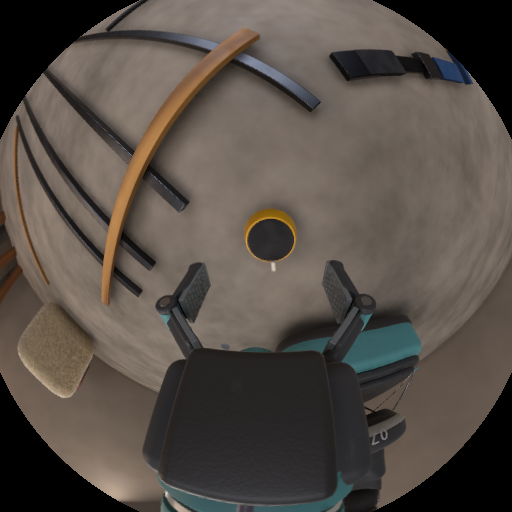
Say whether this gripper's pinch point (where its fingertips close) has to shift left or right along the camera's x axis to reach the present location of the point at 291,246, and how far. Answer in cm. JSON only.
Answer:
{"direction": "right", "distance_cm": 4.2}

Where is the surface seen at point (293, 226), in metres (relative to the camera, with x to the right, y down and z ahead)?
(0.052, -0.041, 0.230)

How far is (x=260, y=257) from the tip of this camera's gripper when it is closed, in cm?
11.3

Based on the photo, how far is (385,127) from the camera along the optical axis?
5.82 inches

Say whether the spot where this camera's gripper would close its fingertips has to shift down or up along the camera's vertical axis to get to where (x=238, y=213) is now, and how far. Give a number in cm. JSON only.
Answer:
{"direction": "up", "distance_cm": 7.6}

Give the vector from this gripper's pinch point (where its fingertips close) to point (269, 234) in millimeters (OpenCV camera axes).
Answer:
(11, -43, 93)

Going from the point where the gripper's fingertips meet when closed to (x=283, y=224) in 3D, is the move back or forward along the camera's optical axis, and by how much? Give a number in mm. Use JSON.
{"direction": "forward", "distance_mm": 84}

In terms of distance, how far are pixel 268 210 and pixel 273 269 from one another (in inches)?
3.37

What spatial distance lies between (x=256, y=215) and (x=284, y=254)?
0.225 feet

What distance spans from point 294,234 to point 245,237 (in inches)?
2.70

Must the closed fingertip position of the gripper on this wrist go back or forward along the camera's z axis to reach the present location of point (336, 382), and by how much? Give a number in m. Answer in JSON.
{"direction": "back", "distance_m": 0.097}

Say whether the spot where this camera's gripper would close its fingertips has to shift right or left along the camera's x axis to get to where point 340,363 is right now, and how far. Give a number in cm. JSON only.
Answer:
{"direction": "right", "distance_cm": 2.2}

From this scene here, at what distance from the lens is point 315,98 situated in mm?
135

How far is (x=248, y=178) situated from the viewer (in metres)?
0.21

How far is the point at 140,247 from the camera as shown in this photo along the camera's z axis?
0.28 metres

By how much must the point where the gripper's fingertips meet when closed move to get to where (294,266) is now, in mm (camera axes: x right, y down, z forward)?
(58, 4, 149)

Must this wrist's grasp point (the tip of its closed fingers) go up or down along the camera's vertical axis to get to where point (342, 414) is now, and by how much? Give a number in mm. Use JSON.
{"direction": "down", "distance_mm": 32}

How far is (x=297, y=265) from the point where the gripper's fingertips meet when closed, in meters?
0.16

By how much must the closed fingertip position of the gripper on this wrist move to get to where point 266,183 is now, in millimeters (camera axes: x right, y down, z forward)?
(7, -113, 81)

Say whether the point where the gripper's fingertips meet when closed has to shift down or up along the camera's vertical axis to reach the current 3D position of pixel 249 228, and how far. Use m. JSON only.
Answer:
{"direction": "up", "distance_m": 0.052}
